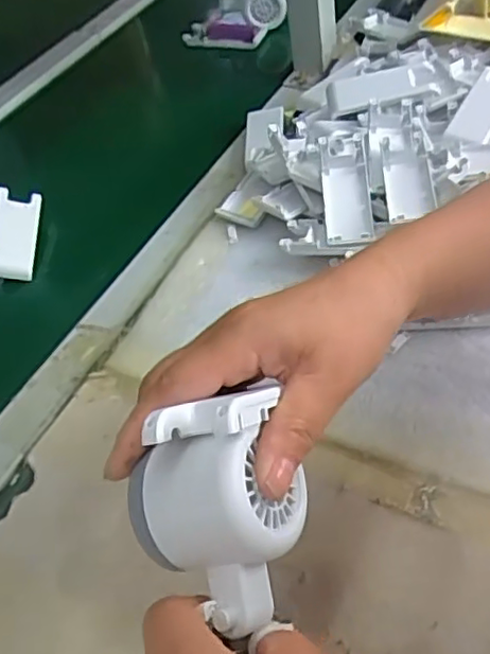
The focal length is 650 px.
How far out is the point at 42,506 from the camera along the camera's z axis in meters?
0.433

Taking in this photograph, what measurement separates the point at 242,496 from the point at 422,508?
0.624 ft

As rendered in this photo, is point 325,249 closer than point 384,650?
No

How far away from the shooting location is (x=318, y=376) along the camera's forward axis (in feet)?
0.859

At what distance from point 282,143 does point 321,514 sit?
1.102 feet

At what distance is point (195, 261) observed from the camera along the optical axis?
0.559 metres

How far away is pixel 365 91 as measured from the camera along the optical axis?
0.610 m

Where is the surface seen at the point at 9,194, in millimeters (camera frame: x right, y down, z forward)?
(-216, -121, 625)

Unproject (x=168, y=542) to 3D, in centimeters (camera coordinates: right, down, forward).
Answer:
(-3.0, 8.5, 25.5)

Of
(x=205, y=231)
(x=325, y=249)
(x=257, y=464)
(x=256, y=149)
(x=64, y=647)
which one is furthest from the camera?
(x=256, y=149)

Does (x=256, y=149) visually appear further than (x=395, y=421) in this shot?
Yes

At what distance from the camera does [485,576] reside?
1.175 feet

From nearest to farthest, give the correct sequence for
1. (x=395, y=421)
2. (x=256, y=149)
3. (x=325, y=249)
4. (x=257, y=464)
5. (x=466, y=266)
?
(x=257, y=464) → (x=466, y=266) → (x=395, y=421) → (x=325, y=249) → (x=256, y=149)

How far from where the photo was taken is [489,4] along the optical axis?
732mm

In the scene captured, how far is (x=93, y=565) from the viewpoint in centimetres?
40.2

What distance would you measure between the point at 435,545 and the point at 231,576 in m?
0.175

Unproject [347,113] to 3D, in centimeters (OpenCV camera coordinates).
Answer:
(9.8, -20.0, 61.3)

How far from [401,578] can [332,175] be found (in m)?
0.333

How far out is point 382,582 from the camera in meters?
0.368

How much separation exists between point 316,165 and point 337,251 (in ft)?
0.312

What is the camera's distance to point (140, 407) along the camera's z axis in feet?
0.871

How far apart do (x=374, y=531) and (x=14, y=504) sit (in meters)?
0.235

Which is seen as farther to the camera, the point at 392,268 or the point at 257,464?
the point at 392,268
